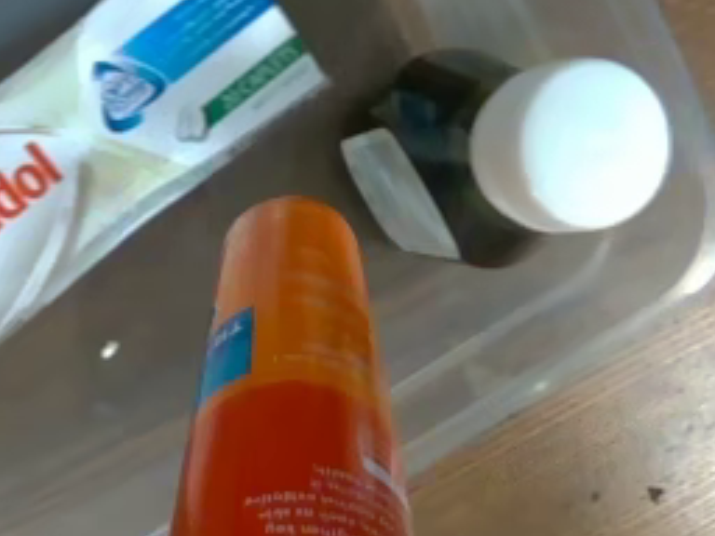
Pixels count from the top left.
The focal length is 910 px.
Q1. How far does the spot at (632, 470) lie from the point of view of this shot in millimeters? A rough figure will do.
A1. 290

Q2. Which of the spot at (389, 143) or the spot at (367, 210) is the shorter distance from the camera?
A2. spot at (389, 143)

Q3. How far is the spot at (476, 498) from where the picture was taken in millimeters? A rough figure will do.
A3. 281

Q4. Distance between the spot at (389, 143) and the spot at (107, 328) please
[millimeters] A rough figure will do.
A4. 103

